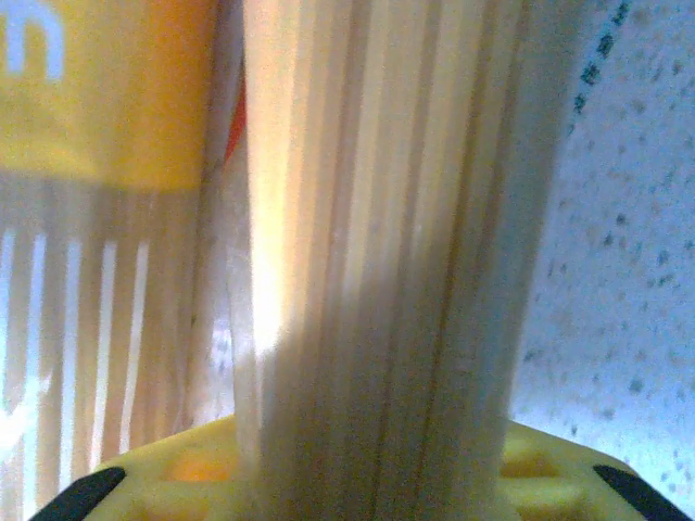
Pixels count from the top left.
[request] In terms of depth, which comes first from the camera: point (580,335) or point (420,493)?
[reply] point (420,493)
[request] Estimate the depth separation of point (212,116) relative to point (317,469).
[reply] approximately 2.9 centimeters
[request] Estimate the camera's range to point (90,292).
[reply] approximately 8.0 centimeters
